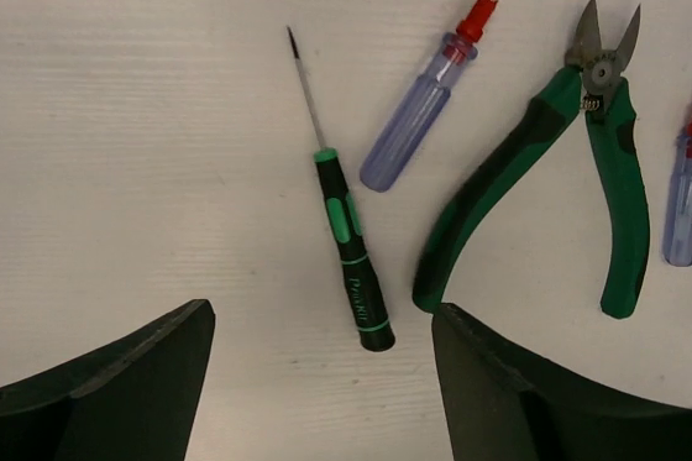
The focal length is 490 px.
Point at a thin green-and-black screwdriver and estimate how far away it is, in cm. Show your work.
Pixel: (350, 250)
Edges: (289, 40), (380, 350)
Size in pixels = sqrt((380 - 289)**2 + (350 - 40)**2) = 323 px
Physical size ~ 14.2 cm
Distance from the camera = focal length * physical size / size in pixels = 490 * 14.2 / 323 = 21.5 cm
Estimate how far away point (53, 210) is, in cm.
19.8
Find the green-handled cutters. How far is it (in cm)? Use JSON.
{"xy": [504, 164], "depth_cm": 20.7}
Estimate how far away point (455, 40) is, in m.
0.19
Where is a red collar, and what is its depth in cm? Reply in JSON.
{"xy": [477, 20], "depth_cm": 18.6}
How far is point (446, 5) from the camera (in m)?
0.19
